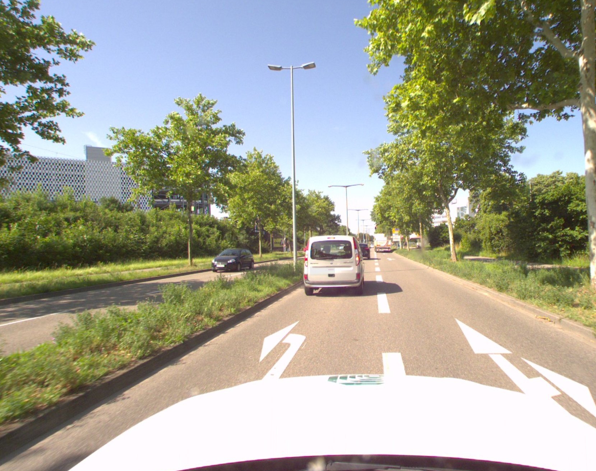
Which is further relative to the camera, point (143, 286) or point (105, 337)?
point (143, 286)

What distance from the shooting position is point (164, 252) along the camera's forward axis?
4133 centimetres

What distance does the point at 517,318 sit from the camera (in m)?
6.05

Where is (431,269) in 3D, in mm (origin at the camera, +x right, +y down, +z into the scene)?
(7486, 1895, 18468)

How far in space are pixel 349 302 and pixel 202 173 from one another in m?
17.3

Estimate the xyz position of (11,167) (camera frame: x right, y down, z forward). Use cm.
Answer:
(-1011, -238, 1440)

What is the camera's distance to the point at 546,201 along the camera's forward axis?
1977 cm

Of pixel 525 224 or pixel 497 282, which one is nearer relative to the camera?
pixel 497 282

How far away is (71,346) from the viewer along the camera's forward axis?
4751 mm

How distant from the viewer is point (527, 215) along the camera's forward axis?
22265 mm

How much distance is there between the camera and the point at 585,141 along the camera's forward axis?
7183 millimetres

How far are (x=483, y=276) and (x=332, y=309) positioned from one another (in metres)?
6.08

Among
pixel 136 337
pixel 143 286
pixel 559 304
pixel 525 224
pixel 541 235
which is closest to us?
pixel 136 337

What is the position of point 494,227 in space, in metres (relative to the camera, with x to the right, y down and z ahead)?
(18.50, -0.72, 30.27)

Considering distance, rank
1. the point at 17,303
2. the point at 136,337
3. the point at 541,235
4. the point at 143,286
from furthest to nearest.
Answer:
1. the point at 541,235
2. the point at 143,286
3. the point at 17,303
4. the point at 136,337

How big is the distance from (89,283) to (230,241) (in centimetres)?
4721

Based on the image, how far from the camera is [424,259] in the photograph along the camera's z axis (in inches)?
873

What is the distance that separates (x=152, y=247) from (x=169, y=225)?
8.71 metres

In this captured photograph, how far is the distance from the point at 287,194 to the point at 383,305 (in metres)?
30.5

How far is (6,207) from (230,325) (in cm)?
3242

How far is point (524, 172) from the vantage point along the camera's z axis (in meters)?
21.8

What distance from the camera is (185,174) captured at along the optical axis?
72.4 feet

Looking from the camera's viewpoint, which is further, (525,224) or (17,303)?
(525,224)
